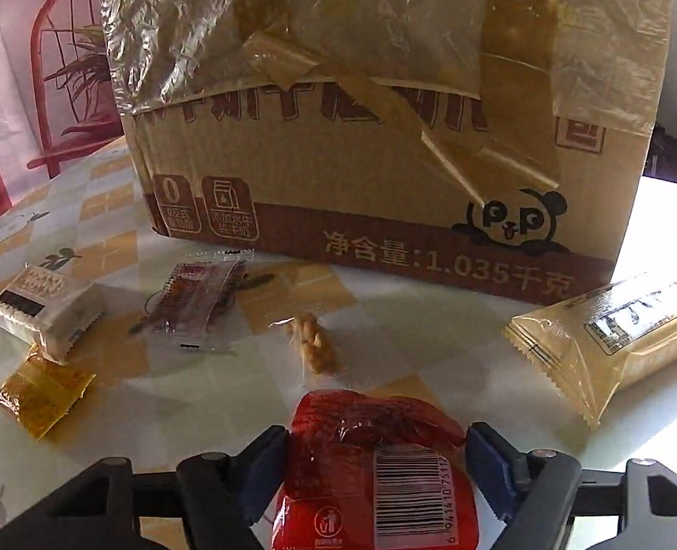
- Pixel <32, 72> and pixel <218, 90>: which one is nearer to the camera? Return JSON.
- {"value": "pixel <218, 90>"}
- How far are pixel <32, 72> and pixel <164, 500> from each other? Measure in m. Return JSON.
- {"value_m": 0.89}
- Say which is nearer to the lens: pixel <164, 500> or pixel <608, 209>. Return JSON.
- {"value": "pixel <164, 500>"}
- Using depth, how far is pixel <380, 387> from pixel <218, 90>? Measure in m. Return JSON.
- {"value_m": 0.16}
